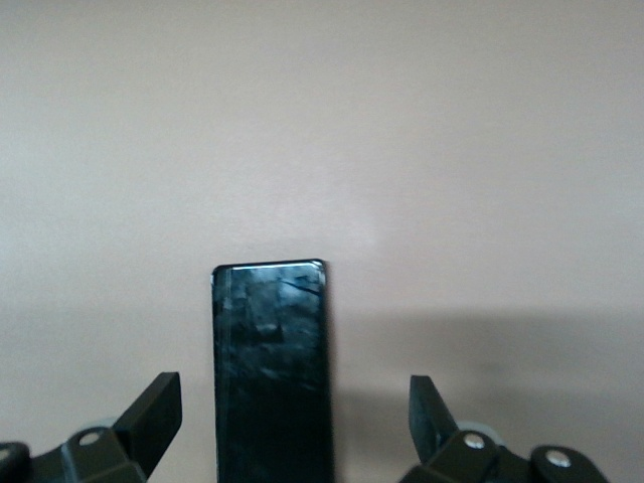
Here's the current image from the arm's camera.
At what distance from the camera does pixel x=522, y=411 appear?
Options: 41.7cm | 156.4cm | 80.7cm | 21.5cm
21.5cm
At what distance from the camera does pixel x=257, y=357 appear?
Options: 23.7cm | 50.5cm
23.7cm
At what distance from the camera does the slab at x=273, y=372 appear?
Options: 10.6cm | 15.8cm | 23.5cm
23.5cm
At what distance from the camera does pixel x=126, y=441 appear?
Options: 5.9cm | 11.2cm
11.2cm
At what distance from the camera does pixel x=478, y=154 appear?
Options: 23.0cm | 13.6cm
23.0cm
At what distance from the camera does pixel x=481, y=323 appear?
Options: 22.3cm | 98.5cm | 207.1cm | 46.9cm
22.3cm
